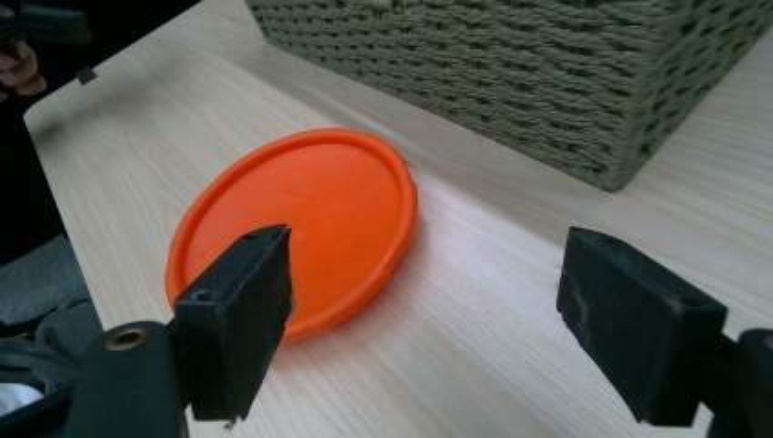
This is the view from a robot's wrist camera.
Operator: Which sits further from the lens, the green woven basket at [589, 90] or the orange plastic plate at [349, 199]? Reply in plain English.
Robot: The orange plastic plate is the more distant one.
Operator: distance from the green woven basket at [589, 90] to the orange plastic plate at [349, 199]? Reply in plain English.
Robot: Around 13.6 centimetres.
